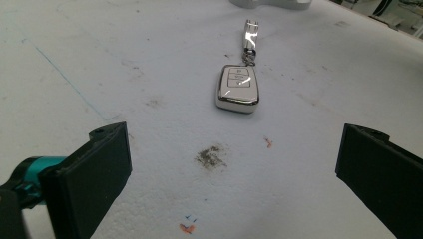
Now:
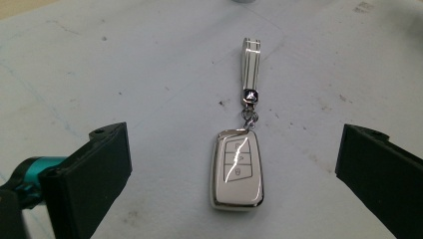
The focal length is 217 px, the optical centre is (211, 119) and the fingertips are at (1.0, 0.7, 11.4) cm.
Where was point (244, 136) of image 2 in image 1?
[244, 67]
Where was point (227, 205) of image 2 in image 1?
[229, 101]
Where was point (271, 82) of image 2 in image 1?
[267, 51]
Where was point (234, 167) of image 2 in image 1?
[236, 81]
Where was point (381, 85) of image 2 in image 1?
[356, 65]
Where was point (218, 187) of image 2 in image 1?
[223, 90]
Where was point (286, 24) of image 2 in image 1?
[280, 23]
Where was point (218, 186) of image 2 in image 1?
[223, 89]
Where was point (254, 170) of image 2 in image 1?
[252, 84]
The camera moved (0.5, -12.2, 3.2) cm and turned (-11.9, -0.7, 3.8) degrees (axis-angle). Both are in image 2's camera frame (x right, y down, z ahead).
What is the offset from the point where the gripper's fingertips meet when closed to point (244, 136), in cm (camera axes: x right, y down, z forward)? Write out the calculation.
Match in image 1: (244, 67)
Lens distortion: small
Corrected for the turn = (244, 67) rotated by (11.9, 0.7, -3.8) degrees = (244, 14)
Parallax in y = 14 - 136 = -122 px
Pixels from centre = 14 - 119 = -105 px
Depth = (focal length × move down - pixels from centre × move ahead) / parallax = (217 × (-12.2) - (-105) × 3.2) / (-122) = (-2647.4 - (-336)) / (-122) = -2311.4 / (-122) = 18.9 cm
Right of the camera = (x - centre x) × depth / focal length = (244 - 211) × 18.9 / 217 = 2.9 cm
Down from the camera = (y - centre y) × depth / focal length = (136 - 119) × 18.9 / 217 = 1.5 cm
Offset = (right, down, depth) - fingertips = (2.9, 1.5, 18.9) - (1.0, 0.7, 11.4) = (1.9, 0.8, 7.5) cm
If I closed now, would that point be between the fingertips? no
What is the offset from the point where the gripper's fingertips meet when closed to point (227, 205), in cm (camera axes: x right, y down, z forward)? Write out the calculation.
Match in image 1: (229, 101)
Lens distortion: small
Corrected for the turn = (229, 101) rotated by (11.9, 0.7, -3.8) degrees = (230, 53)
Parallax in y = 53 - 205 = -152 px
Pixels from centre = 53 - 119 = -66 px
Depth = (focal length × move down - pixels from centre × move ahead) / parallax = (217 × (-12.2) - (-66) × 3.2) / (-152) = (-2647.4 - (-211.2)) / (-152) = -2436.2 / (-152) = 16.0 cm
Right of the camera = (x - centre x) × depth / focal length = (227 - 211) × 16.0 / 217 = 1.2 cm
Down from the camera = (y - centre y) × depth / focal length = (205 - 119) × 16.0 / 217 = 6.3 cm
Offset = (right, down, depth) - fingertips = (1.2, 6.3, 16.0) - (1.0, 0.7, 11.4) = (0.2, 5.6, 4.6) cm
If I closed now, would that point be between the fingertips? no
